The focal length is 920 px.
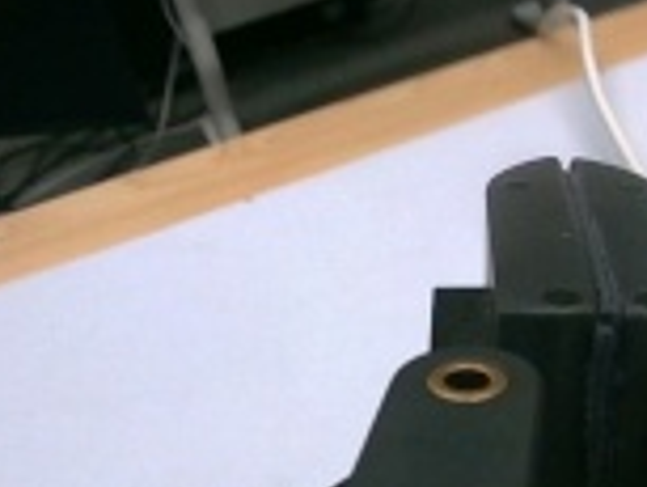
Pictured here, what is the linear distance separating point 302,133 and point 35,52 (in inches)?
65.01

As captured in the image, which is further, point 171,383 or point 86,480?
point 171,383

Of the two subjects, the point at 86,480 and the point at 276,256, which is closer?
the point at 86,480

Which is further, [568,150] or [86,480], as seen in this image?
[568,150]

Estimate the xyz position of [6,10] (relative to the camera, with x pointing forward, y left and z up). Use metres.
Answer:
(2.005, 0.617, 0.463)

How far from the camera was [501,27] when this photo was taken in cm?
220.4

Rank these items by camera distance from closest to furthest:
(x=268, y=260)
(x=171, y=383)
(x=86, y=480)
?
(x=86, y=480) → (x=171, y=383) → (x=268, y=260)

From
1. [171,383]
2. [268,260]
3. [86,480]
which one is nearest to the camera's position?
[86,480]

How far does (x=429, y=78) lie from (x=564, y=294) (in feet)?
1.603

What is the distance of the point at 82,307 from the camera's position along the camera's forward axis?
42.4cm

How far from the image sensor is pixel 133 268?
440 millimetres

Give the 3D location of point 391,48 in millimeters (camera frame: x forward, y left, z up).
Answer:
(2208, -168, 461)

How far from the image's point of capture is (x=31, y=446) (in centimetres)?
35.9

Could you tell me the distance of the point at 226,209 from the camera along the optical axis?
46.3 cm

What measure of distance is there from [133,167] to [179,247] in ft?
5.243

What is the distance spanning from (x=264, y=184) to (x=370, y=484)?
439mm

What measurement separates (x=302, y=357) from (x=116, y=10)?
1840mm

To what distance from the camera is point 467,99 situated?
1.719 ft

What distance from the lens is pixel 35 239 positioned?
1.653 feet

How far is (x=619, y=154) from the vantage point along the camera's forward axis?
0.427 meters

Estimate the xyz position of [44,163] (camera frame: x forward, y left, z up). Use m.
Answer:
(2.116, 0.579, 0.169)

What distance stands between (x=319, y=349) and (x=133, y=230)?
0.536 feet

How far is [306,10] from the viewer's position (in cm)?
234.3
